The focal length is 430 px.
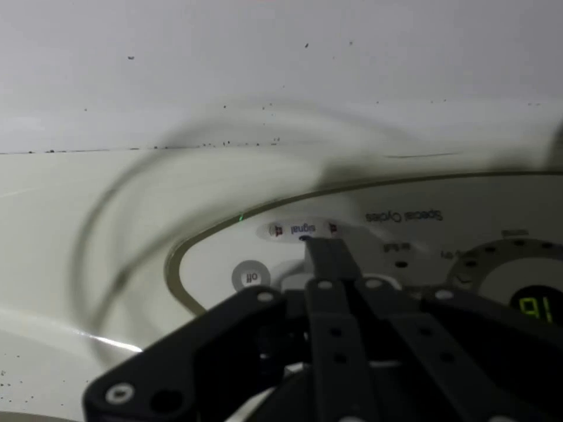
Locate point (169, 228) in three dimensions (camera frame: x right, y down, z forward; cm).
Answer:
(-5.6, 0.9, 21.2)

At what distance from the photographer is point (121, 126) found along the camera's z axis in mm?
222

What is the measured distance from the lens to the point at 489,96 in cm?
24.7

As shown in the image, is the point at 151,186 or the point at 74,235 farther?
the point at 151,186

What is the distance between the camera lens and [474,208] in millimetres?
240

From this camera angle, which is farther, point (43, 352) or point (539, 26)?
point (539, 26)

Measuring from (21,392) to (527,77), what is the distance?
31.9cm

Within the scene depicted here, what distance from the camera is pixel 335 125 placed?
242 millimetres

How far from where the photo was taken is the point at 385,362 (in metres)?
0.101

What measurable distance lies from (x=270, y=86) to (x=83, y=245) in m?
0.123

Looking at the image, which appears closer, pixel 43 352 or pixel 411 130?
pixel 43 352

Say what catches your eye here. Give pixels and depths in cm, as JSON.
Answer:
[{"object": "lit display", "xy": [543, 306], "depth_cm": 21.7}]

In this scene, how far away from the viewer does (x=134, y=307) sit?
0.626 ft

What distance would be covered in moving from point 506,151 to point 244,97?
0.525 ft

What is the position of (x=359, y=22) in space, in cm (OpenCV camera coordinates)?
(3.7, -9.1, 21.0)

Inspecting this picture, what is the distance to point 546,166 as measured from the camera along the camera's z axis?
0.268 m

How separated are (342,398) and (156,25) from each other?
182 mm

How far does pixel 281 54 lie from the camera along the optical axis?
0.213 meters
